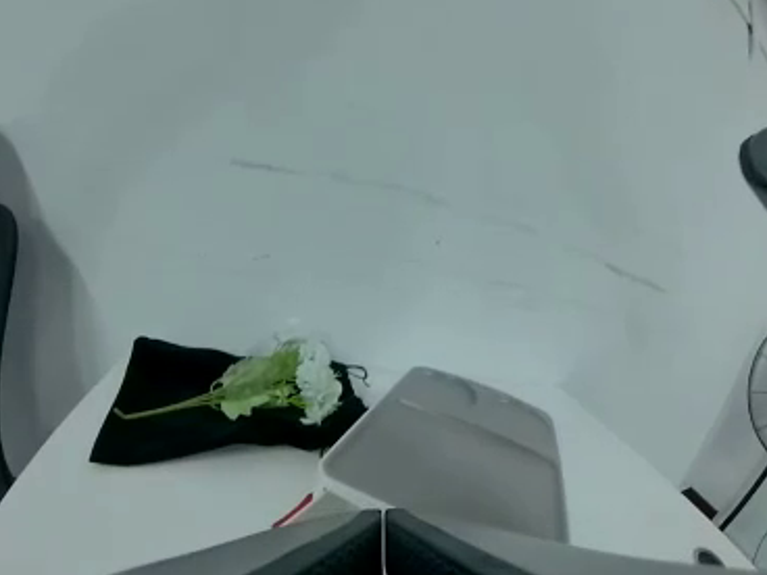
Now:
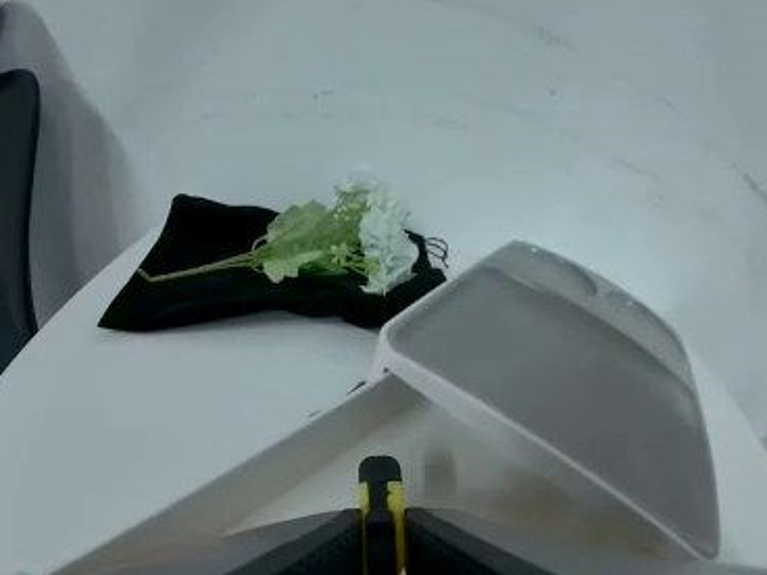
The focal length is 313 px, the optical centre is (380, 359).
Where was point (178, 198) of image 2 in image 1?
[139, 340]
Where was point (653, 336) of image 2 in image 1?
[525, 426]
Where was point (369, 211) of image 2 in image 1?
[302, 362]
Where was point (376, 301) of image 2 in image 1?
[314, 430]
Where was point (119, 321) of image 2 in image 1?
[106, 456]
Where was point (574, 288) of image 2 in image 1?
[459, 402]
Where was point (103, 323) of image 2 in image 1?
[92, 458]
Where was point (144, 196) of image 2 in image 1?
[105, 332]
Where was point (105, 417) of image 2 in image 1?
[110, 539]
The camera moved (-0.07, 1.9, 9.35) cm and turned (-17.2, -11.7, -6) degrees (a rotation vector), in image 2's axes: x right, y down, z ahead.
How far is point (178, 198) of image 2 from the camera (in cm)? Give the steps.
Same point in image 1: (139, 340)
Lens distortion: too large to triangulate
Depth by eye ≈ 33.5 cm
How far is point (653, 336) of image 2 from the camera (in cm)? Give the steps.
Same point in image 1: (525, 426)
Lens distortion: too large to triangulate
Depth by eye ≈ 21.8 cm
